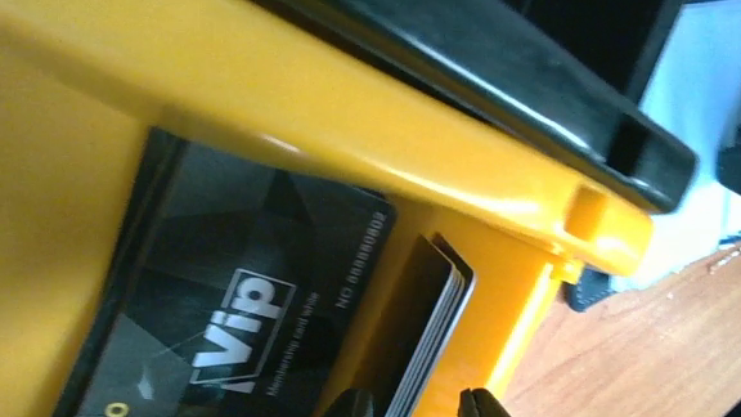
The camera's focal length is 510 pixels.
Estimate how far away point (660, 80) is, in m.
0.159
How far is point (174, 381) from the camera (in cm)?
11.7
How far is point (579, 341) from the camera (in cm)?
20.2
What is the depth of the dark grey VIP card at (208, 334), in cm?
12.8
